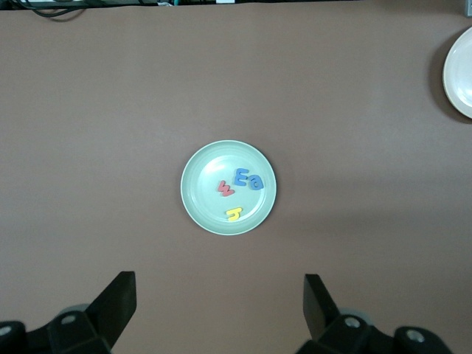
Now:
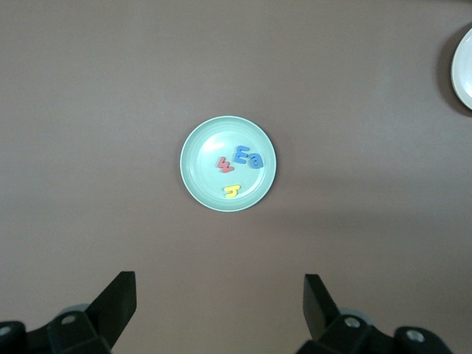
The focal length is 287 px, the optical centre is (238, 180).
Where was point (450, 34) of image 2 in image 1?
[438, 45]
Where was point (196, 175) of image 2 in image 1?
[197, 201]
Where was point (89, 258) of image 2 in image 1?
[96, 290]
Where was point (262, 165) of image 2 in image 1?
[263, 186]
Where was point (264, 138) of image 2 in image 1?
[262, 159]
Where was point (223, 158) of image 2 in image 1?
[223, 182]
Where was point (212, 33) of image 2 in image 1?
[204, 61]
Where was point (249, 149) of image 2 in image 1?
[248, 171]
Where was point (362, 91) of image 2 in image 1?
[356, 106]
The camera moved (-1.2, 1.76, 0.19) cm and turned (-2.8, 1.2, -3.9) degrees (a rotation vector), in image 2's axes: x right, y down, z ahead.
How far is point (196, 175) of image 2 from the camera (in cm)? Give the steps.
Same point in image 1: (197, 201)
Lens distortion: small
With the camera's turn undone = (197, 201) rotated by (2.8, -1.2, 3.9) degrees = (190, 184)
Parallax in y = 184 - 175 = 9 px, too small to triangulate
Depth ≈ 61.7 cm
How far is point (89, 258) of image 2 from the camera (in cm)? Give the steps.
Same point in image 1: (96, 290)
Lens distortion: small
With the camera's turn undone = (96, 290) rotated by (2.8, -1.2, 3.9) degrees = (84, 265)
Parallax in y = 265 - 258 = 7 px, too small to triangulate
Depth ≈ 65.5 cm
